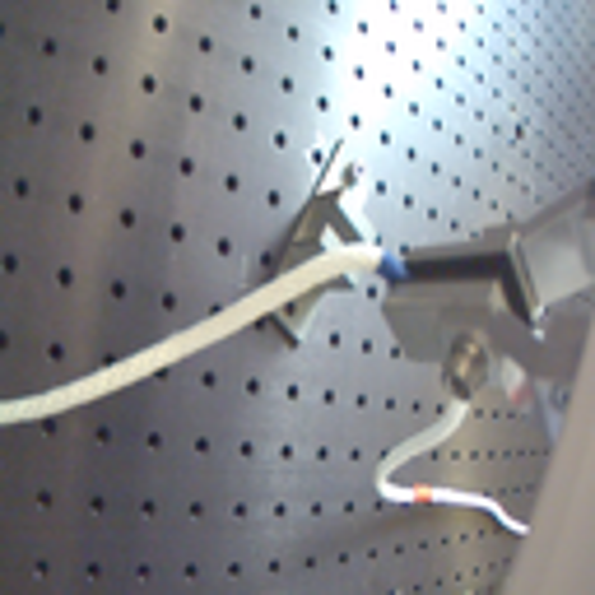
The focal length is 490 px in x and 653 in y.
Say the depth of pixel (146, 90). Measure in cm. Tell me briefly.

Somewhere near 22.3 cm.

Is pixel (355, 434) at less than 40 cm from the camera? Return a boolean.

True

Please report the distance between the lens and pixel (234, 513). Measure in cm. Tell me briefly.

Around 25.0 cm.

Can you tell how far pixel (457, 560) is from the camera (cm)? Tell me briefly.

Maybe 34.5 cm.

